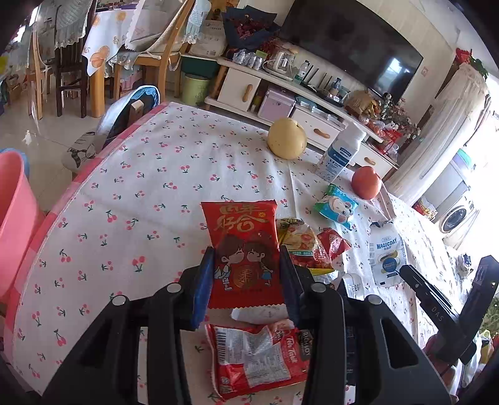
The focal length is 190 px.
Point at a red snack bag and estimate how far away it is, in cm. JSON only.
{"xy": [243, 235], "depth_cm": 11.2}
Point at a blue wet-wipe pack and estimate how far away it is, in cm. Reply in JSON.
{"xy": [336, 206], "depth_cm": 29.5}
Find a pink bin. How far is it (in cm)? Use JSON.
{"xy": [278, 104], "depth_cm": 120.0}
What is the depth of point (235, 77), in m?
1.12
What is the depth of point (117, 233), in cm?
16.8
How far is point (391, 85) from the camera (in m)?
1.08
